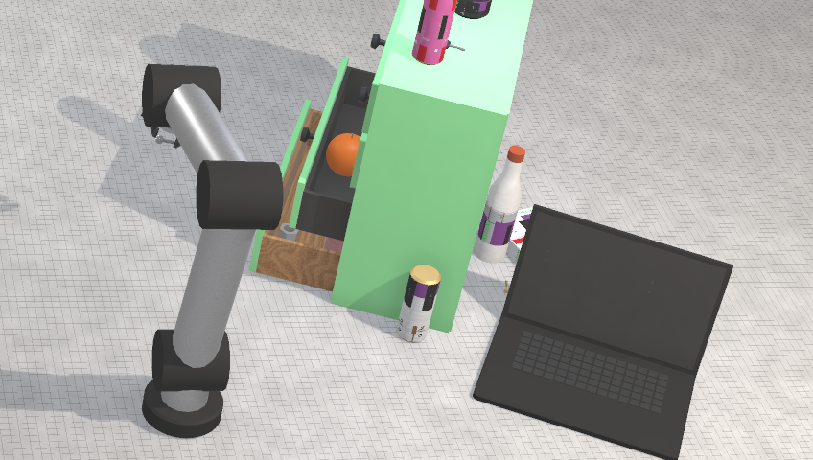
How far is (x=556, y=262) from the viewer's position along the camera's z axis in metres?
3.59

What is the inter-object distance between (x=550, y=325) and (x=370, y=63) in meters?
0.89

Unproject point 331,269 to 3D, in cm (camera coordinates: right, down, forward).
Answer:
(-13.0, 6.9, 357.8)

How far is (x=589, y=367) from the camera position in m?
3.57

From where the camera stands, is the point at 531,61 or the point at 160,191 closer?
the point at 160,191

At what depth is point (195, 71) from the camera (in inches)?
124.21

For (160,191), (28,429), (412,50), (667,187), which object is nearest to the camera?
(28,429)

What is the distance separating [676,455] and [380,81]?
2.589 feet

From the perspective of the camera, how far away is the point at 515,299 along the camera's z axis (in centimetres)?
362.7

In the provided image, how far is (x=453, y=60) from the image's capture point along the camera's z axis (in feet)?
11.30

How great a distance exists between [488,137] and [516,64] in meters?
0.18

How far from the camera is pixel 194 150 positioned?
3002 millimetres

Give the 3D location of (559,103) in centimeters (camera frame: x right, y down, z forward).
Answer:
(31.8, -26.2, 430.1)

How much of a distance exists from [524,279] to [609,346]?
0.625 ft

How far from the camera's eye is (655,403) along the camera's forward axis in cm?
352.4

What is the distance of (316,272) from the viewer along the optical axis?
3.59 meters

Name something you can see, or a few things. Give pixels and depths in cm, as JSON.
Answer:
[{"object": "can", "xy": [418, 303], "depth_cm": 349.7}, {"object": "laptop", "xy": [603, 333], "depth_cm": 361.7}]

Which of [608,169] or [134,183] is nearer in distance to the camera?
[134,183]
